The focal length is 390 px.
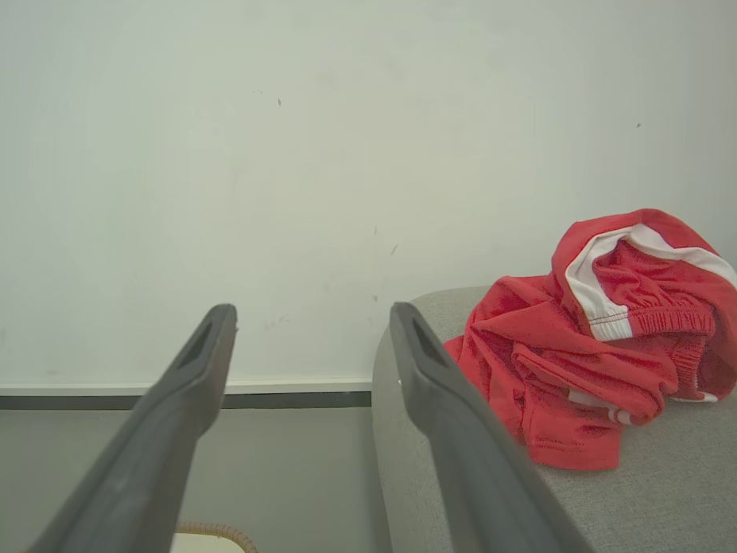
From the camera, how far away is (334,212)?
2.158 ft

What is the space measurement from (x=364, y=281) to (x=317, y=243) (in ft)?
0.354

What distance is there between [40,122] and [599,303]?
79.0 centimetres

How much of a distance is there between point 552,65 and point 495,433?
0.669m

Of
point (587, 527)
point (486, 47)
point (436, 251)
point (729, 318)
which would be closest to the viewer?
point (587, 527)

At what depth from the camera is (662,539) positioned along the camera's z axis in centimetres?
22.3

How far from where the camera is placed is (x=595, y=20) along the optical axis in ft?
1.904

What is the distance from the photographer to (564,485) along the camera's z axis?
264mm

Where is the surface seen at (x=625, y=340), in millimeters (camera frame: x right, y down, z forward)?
(182, 46, 290)

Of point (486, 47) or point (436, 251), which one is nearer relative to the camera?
point (486, 47)

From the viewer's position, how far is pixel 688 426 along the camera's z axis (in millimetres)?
297

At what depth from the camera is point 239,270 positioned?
68.1 cm

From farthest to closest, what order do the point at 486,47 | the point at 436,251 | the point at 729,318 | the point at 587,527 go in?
the point at 436,251
the point at 486,47
the point at 729,318
the point at 587,527

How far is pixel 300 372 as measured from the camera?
761 mm

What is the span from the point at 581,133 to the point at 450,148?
0.200 metres

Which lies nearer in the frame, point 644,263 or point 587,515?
point 587,515

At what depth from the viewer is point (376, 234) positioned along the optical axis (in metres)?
0.677

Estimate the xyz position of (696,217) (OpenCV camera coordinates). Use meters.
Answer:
(0.548, -0.098, 0.700)

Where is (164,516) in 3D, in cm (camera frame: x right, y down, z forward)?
(-3.7, 4.4, 6.4)

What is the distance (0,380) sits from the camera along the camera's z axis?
0.723m

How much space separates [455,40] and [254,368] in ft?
2.119

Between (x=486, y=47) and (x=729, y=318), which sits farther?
(x=486, y=47)

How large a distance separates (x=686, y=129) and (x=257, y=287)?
73.5 centimetres
